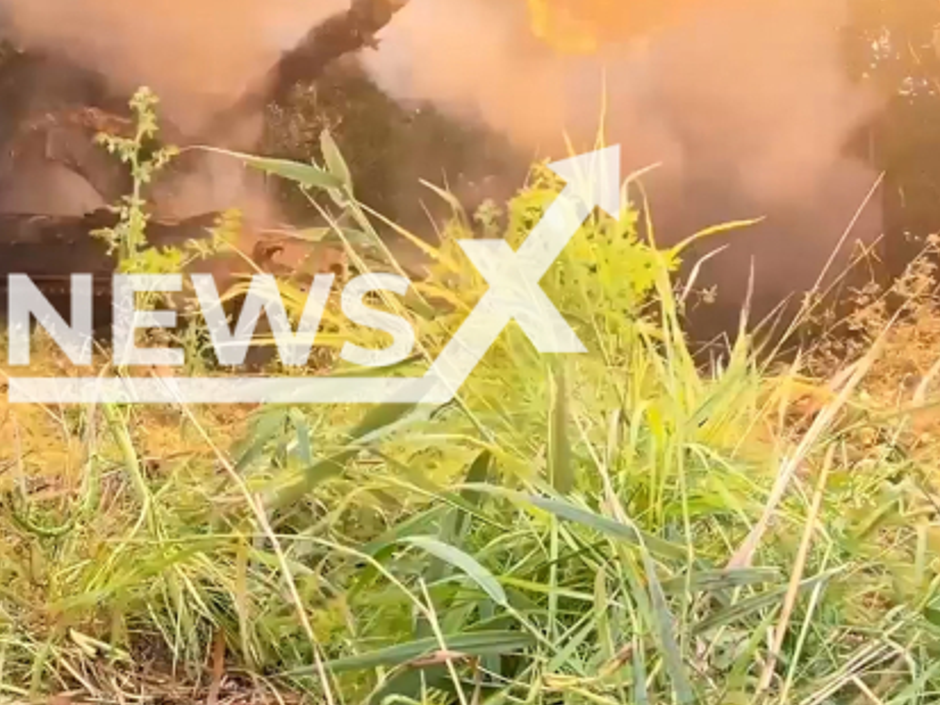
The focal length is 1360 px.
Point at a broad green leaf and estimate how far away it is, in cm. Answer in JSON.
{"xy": [426, 651], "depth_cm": 119.7}
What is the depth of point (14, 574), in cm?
149.5
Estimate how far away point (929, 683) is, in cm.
120.5
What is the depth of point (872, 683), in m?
1.199
